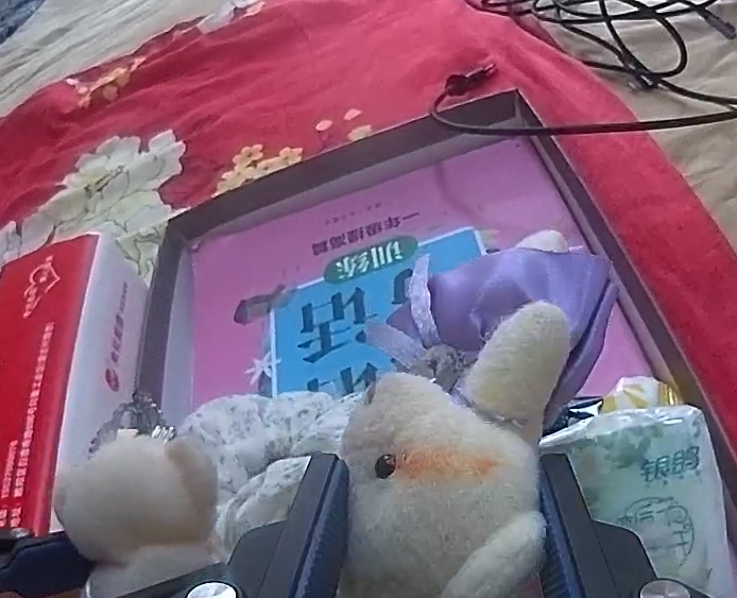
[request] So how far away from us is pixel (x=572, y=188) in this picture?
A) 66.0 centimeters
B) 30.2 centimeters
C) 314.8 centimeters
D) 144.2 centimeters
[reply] B) 30.2 centimeters
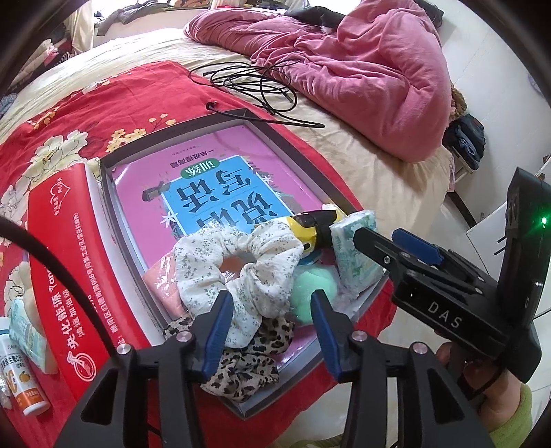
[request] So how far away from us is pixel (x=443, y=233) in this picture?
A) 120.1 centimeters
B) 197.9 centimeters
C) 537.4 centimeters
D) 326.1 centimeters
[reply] A) 120.1 centimeters
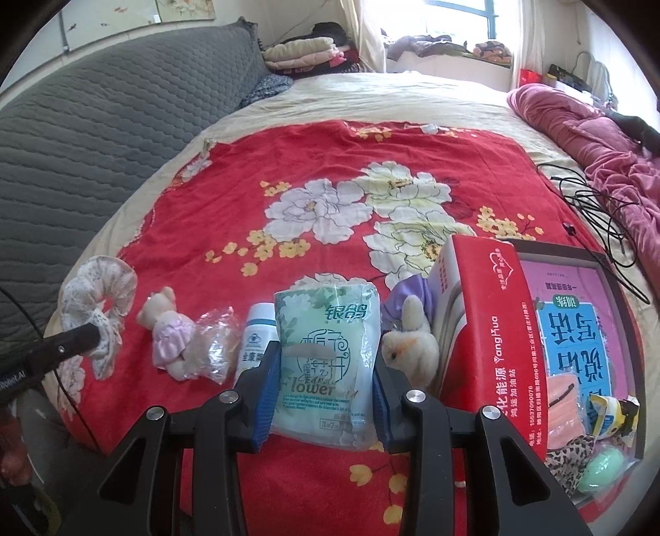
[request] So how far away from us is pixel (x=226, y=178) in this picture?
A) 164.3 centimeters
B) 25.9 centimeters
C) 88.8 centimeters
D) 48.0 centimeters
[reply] D) 48.0 centimeters
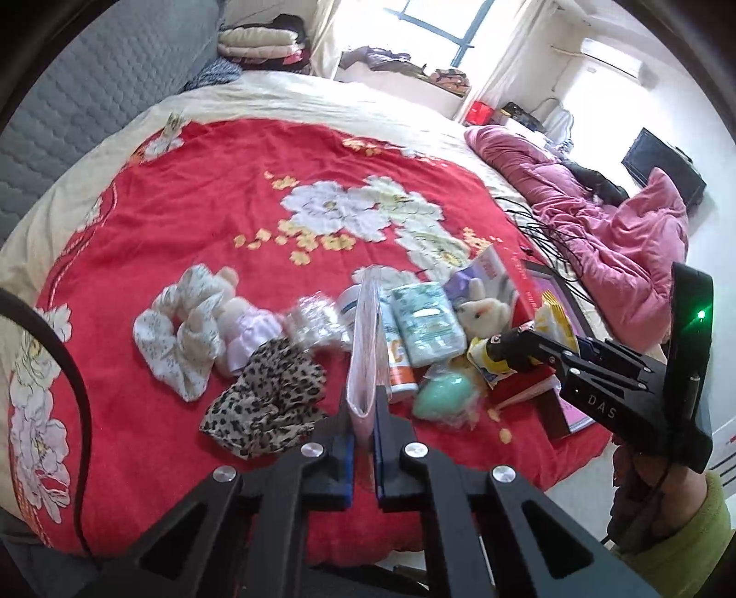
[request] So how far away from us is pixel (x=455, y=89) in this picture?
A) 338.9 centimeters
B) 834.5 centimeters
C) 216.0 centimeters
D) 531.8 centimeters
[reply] C) 216.0 centimeters
